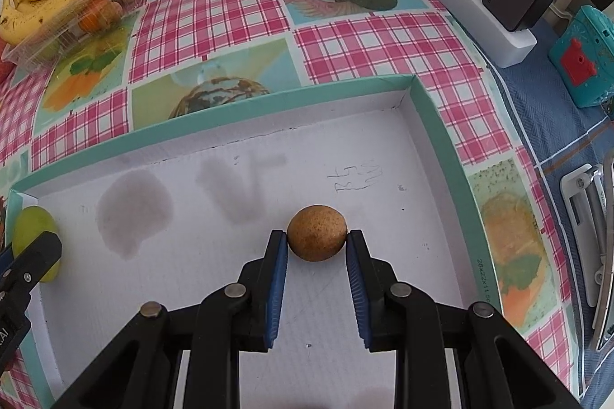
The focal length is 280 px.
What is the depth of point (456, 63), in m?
0.167
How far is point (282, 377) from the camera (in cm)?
10.8
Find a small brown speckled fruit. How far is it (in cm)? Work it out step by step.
Pixel: (318, 228)
Edges: (286, 233), (347, 233)
Apparent size = 347 - 286 = 61 px
Physical size ~ 2.6 cm
Depth = focal length * physical size / apparent size = 280 * 2.6 / 61 = 11.9 cm
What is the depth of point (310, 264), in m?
0.129
